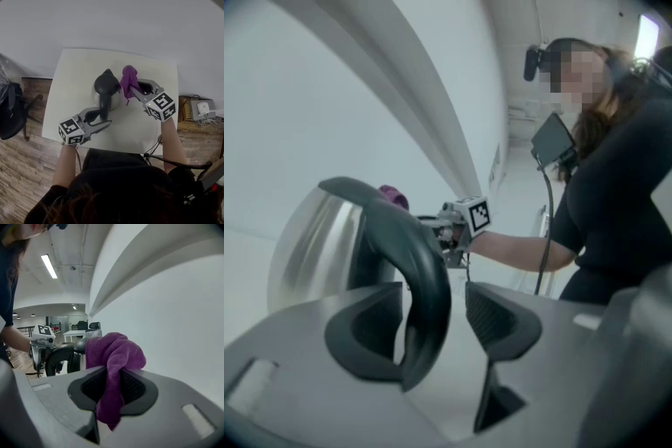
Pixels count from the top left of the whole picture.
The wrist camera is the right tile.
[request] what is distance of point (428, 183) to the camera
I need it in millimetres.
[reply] Somewhere near 636 mm.
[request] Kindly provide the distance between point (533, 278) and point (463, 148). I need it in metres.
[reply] My estimate is 1.527 m.
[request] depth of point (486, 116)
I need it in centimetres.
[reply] That's 68.9 cm.
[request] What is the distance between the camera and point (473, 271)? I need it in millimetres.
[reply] Roughly 1551 mm from the viewpoint.
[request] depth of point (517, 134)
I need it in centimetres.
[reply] About 164.9 cm from the camera.
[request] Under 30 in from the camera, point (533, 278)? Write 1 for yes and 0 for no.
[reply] 0
